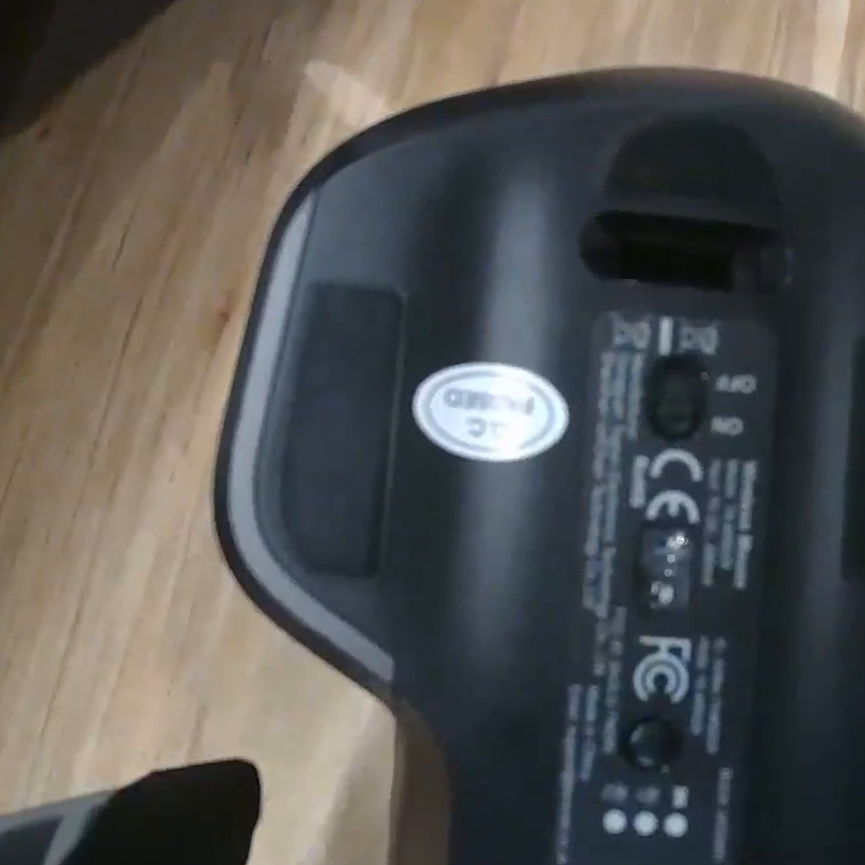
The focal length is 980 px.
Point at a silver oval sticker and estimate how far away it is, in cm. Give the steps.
Location: (486, 414)
Opposite edges: (410, 407), (569, 417)
Apparent size = √((569 - 410)² + (417 - 407)²) = 159 px
True size ≈ 1.7 cm
Distance from the camera = focal length × true size / apparent size = 980 × 1.7 / 159 = 10.5 cm
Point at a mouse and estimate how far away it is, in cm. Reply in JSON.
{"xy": [594, 557], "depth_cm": 10.1}
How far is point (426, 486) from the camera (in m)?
0.102
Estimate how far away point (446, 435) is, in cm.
10.2
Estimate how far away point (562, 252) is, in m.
0.103
